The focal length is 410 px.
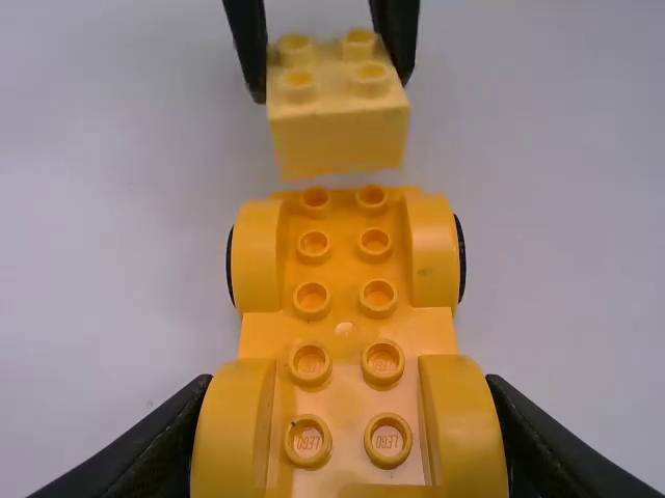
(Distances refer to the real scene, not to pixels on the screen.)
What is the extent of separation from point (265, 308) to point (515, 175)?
0.107 meters

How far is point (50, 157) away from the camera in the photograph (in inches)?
6.78

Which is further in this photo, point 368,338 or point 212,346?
point 212,346

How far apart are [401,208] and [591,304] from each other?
6.4 cm

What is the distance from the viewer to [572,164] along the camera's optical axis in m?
0.153

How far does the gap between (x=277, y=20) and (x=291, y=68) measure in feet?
0.550

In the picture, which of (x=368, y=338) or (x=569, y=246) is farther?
(x=569, y=246)

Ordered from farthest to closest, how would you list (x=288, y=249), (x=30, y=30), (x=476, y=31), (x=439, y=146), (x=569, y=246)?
(x=30, y=30), (x=476, y=31), (x=439, y=146), (x=569, y=246), (x=288, y=249)

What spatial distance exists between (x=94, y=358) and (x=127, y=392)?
17 millimetres

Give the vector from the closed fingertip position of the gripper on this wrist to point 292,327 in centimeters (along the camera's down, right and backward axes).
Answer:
(-1.7, -1.2, -0.2)

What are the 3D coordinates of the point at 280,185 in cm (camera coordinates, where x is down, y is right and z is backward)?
(-2.6, -2.3, -15.4)

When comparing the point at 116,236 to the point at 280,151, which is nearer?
the point at 280,151

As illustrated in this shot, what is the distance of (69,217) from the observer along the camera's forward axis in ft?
0.495

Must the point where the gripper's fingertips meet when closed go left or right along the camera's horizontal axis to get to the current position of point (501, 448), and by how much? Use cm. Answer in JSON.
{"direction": "right", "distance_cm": 2.4}

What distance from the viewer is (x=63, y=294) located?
0.429ft

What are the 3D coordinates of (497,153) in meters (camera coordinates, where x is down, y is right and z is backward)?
(-0.039, 0.061, -0.158)

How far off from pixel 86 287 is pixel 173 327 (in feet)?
0.118

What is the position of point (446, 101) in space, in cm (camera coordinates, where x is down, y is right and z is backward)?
(-6.8, 4.7, -18.0)

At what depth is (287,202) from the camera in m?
0.112

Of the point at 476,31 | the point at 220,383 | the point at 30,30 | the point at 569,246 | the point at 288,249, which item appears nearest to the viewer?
the point at 220,383

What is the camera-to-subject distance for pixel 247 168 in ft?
0.527

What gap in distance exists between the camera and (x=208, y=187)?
0.511ft

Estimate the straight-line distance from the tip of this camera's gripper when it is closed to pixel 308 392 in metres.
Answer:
0.011

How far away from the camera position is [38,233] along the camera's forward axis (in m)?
0.147

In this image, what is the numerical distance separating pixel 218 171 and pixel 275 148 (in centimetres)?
7.4

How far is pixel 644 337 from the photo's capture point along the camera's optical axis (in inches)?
4.41

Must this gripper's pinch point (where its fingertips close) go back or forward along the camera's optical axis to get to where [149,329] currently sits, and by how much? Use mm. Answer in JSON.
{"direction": "forward", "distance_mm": 27}
